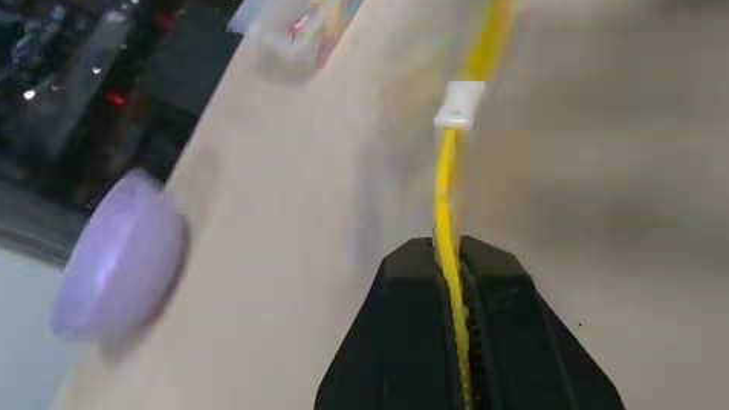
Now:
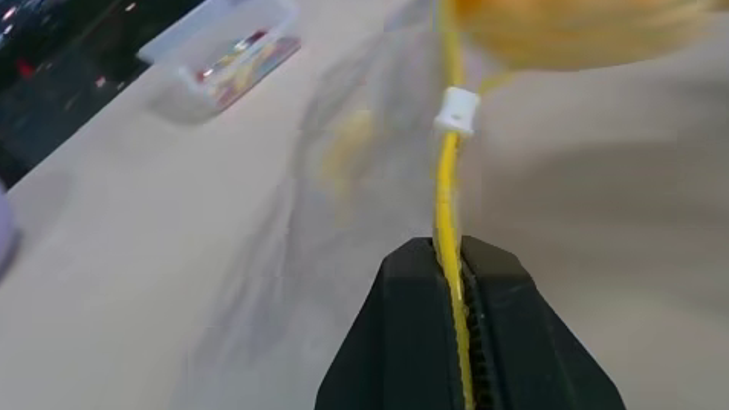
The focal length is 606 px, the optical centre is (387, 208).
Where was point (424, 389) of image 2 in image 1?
on the gripper
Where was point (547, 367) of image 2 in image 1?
on the gripper
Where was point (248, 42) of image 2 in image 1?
out of view
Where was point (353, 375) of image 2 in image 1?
on the gripper
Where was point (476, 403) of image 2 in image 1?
on the gripper
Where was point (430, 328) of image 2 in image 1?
on the gripper
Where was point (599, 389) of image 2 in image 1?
on the gripper
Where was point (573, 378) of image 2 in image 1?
on the gripper
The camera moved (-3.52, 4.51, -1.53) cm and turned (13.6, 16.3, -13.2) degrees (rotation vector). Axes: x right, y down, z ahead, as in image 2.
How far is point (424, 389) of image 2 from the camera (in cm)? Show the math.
In image 1: it moves with the camera, so can't triangulate
Depth ≈ 6.2 cm
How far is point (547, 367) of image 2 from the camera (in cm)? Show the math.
In image 1: it moves with the camera, so can't triangulate
Depth ≈ 6.5 cm
